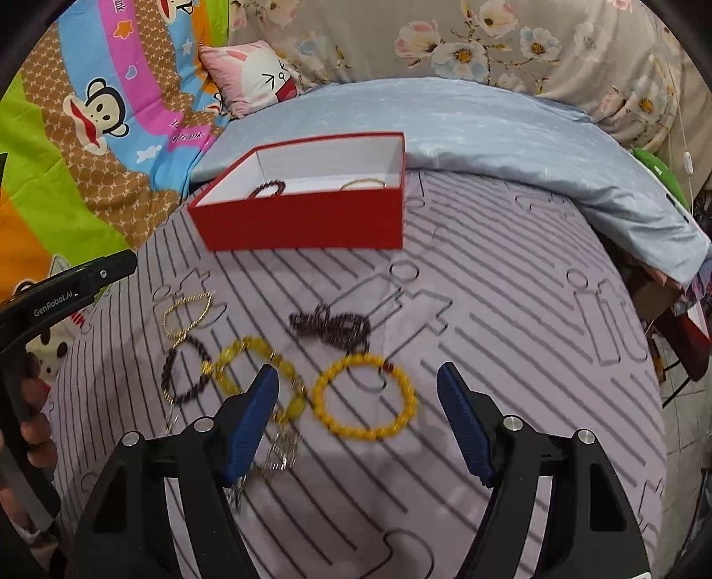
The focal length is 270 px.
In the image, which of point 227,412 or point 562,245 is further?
point 562,245

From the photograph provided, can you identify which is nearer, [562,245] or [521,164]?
[562,245]

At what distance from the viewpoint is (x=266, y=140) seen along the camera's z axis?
18.11 inches

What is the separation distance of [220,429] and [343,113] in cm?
66.7

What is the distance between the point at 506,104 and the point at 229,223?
0.915 meters

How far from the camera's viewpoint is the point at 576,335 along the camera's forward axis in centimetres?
16.9

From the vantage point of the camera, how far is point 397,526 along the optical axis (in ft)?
0.374

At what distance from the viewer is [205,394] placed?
0.179m

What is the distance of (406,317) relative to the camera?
0.205 m

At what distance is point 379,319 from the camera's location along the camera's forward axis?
0.679ft

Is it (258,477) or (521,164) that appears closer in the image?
(258,477)

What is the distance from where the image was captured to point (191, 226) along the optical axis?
1.129ft

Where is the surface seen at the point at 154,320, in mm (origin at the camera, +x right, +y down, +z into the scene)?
(-213, 21, 232)

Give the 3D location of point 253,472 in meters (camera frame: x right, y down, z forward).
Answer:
(-0.066, 0.110, 0.142)

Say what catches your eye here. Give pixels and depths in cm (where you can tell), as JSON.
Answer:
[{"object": "yellow bead bracelet", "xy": [369, 434]}, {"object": "red box", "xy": [307, 218], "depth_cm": 24.1}, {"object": "amber bracelet", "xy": [249, 351]}]

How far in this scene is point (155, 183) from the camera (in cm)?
41.7

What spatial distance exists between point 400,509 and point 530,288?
0.198 metres

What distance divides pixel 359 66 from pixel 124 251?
1.128 metres
